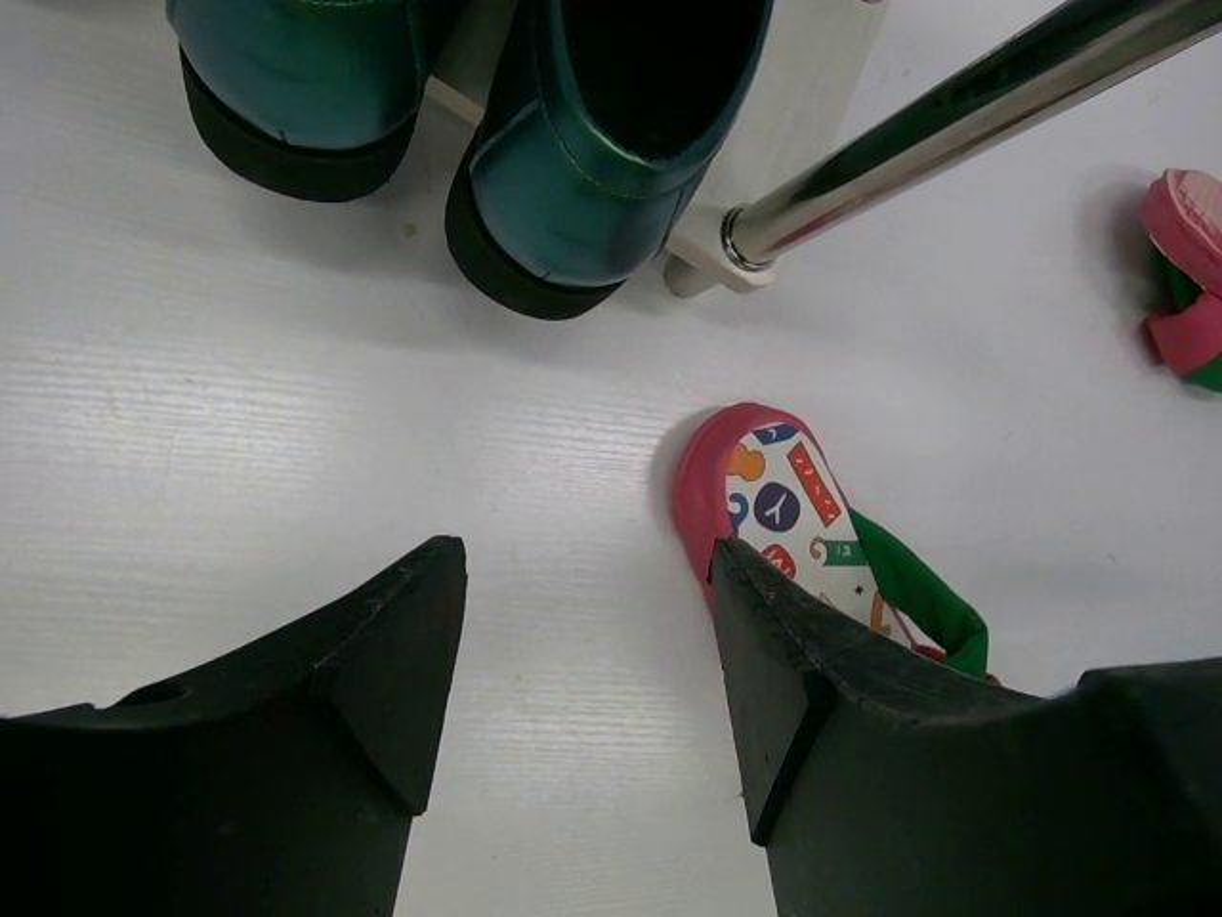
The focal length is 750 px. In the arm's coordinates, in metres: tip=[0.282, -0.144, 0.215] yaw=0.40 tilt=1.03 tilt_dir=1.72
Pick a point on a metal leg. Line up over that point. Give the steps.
Metal leg: at (1089, 46)
Where the gripper would land: (430, 544)
Gap right in the image: about 0.119 m
Gap up in the image: about 0.120 m
Image right, in the arm's axes = (cos(yaw), sin(yaw)) = (cos(0.40), sin(0.40)) = (0.921, 0.389)
Image up, in the arm's axes = (-sin(yaw), cos(yaw)) = (-0.389, 0.921)
Move = gap right * image right + gap up * image up = 0.119 * (0.921, 0.389) + 0.120 * (-0.389, 0.921) = (0.063, 0.157) m
Goal = tip + move = (0.282, -0.144) + (0.063, 0.157) = (0.345, 0.013) m
Length of the move = sqrt(0.063^2 + 0.157^2) = 0.169 m
Lined up to begin with (within 0.02 m)? 0.169 >= 0.02, so no
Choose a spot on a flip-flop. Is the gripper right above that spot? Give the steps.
Flip-flop: at (753, 478)
Where the gripper would land: (430, 544)
Gap right in the image: about 0.146 m
Gap up in the image: about 0.030 m
Image right, in the arm's axes = (cos(yaw), sin(yaw)) = (cos(0.40), sin(0.40)) = (0.921, 0.389)
Image up, in the arm's axes = (-sin(yaw), cos(yaw)) = (-0.389, 0.921)
Move = gap right * image right + gap up * image up = 0.146 * (0.921, 0.389) + 0.030 * (-0.389, 0.921) = (0.123, 0.084) m
Goal = tip + move = (0.282, -0.144) + (0.123, 0.084) = (0.405, -0.060) m
Length of the move = sqrt(0.123^2 + 0.084^2) = 0.149 m
Lined up (within 0.02 m)? 0.149 >= 0.02, so no
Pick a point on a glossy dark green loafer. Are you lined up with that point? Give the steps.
Glossy dark green loafer: at (617, 96)
Where the gripper would land: (430, 544)
Gap right in the image: about 0.024 m
Gap up in the image: about 0.124 m
Image right, in the arm's axes = (cos(yaw), sin(yaw)) = (cos(0.40), sin(0.40)) = (0.921, 0.389)
Image up, in the arm's axes = (-sin(yaw), cos(yaw)) = (-0.389, 0.921)
Move = gap right * image right + gap up * image up = 0.024 * (0.921, 0.389) + 0.124 * (-0.389, 0.921) = (-0.026, 0.124) m
Goal = tip + move = (0.282, -0.144) + (-0.026, 0.124) = (0.256, -0.020) m
Length of the move = sqrt((-0.026)^2 + 0.124^2) = 0.127 m
Lined up (within 0.02 m)? 0.127 >= 0.02, so no
